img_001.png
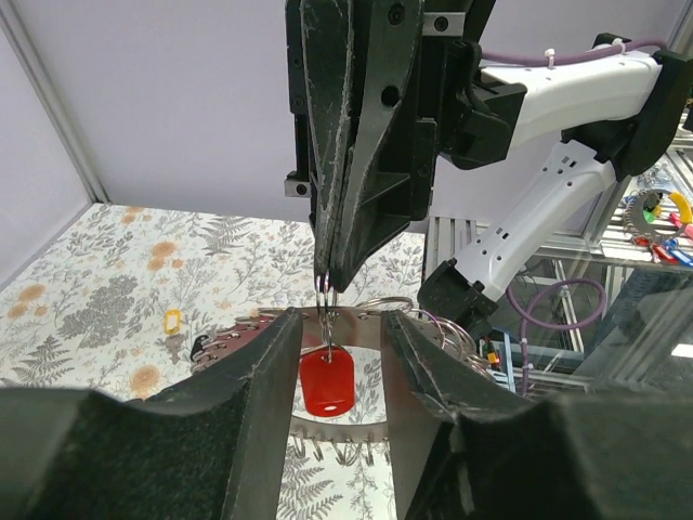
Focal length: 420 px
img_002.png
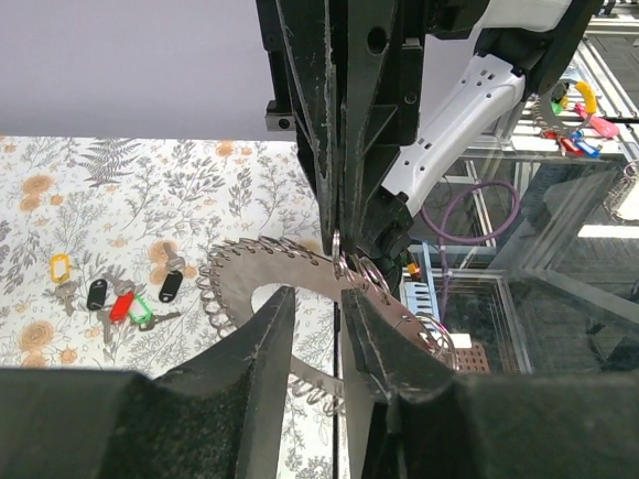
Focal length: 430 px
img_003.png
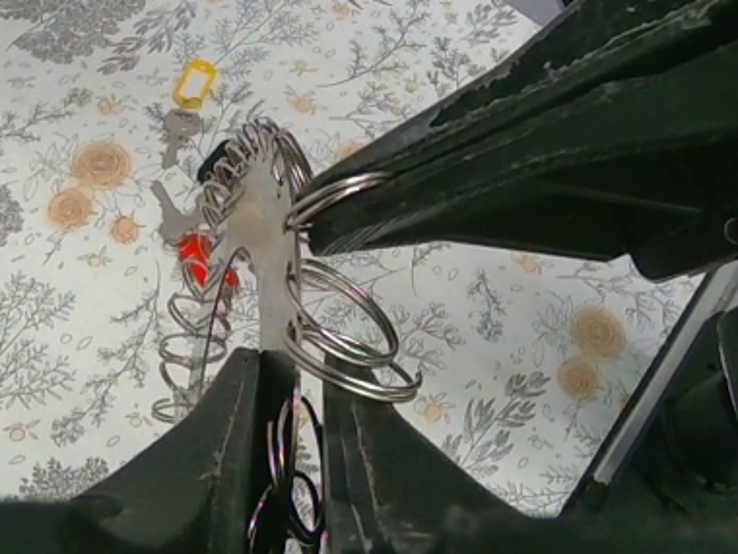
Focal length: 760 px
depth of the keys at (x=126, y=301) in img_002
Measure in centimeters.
55.0

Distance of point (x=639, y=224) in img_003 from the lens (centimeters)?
16.8

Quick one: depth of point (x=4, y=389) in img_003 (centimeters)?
41.3

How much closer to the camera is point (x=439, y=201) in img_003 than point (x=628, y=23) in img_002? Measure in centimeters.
90.2

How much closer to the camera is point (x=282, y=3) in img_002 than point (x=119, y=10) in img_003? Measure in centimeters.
41.7

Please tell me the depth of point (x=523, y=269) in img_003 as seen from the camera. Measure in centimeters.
53.9

